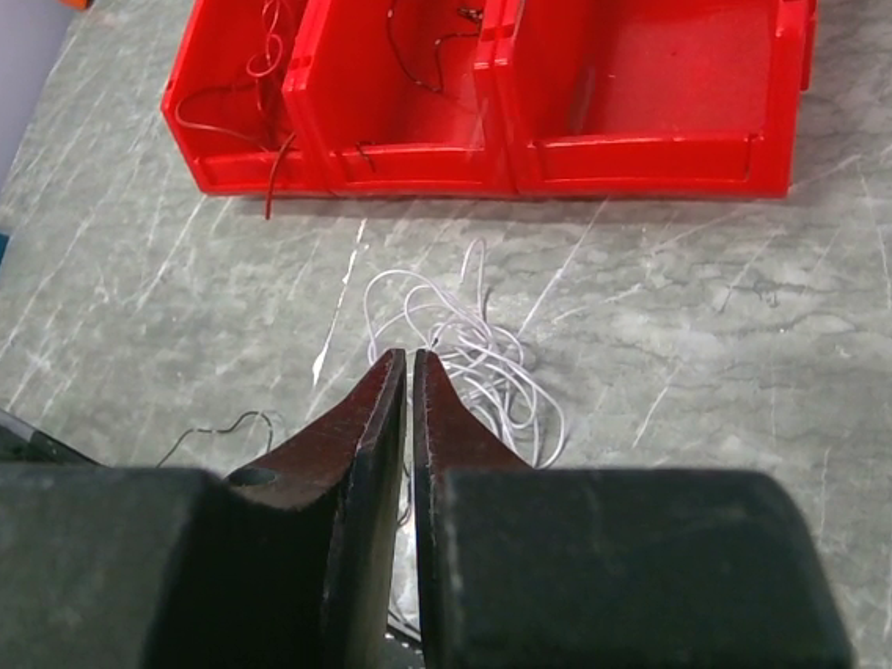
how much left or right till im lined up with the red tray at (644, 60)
Something like 0.116 m right.
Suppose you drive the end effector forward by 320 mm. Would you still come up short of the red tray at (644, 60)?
No
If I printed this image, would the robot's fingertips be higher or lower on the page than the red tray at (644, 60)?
In the image, the robot's fingertips appear lower than the red tray at (644, 60).
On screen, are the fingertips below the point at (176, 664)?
No.
